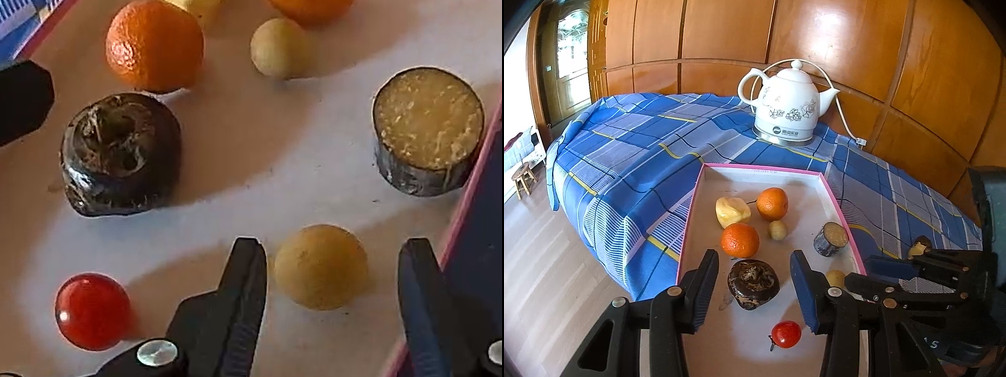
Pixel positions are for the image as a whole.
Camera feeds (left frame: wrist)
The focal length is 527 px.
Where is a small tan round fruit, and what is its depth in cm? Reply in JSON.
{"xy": [322, 267], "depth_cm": 14.5}
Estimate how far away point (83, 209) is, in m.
0.173
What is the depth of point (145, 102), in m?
0.184
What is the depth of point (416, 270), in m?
0.103
